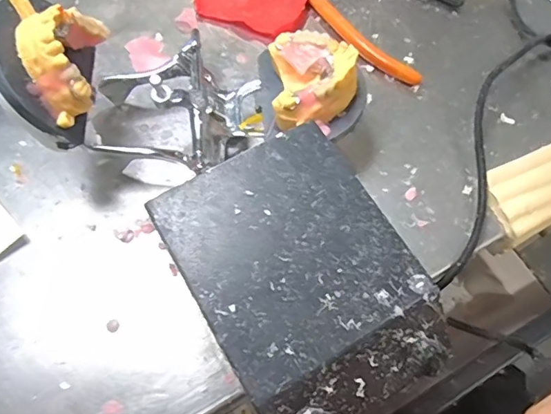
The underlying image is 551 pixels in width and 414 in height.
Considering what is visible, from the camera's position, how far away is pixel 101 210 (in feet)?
0.961

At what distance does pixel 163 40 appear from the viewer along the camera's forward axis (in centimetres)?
34.5

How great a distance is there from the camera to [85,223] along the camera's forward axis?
289mm

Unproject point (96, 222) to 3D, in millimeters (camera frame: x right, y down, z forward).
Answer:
(-103, 9, 289)

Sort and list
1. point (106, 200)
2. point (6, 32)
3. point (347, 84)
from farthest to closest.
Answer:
point (106, 200)
point (347, 84)
point (6, 32)

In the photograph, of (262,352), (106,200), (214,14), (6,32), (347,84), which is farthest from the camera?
(214,14)

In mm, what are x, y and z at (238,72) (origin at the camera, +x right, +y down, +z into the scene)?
(-25, -91, 337)

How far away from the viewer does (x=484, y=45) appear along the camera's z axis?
1.170ft

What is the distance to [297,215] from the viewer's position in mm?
203

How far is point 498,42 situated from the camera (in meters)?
0.357

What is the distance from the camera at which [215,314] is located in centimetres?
18.6

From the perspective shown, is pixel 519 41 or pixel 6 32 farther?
pixel 519 41

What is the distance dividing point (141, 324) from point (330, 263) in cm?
12.5

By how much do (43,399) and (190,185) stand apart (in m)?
0.139

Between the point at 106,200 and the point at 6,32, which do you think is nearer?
the point at 6,32

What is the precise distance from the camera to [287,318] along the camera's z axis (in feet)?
0.613

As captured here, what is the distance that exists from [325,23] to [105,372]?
267mm

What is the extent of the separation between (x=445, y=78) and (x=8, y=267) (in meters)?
0.299

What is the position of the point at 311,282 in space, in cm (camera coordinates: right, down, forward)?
(1.4, 2.9, 19.2)

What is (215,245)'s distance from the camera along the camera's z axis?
0.646 ft

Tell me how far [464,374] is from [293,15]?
0.279m

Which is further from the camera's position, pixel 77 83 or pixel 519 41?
pixel 519 41
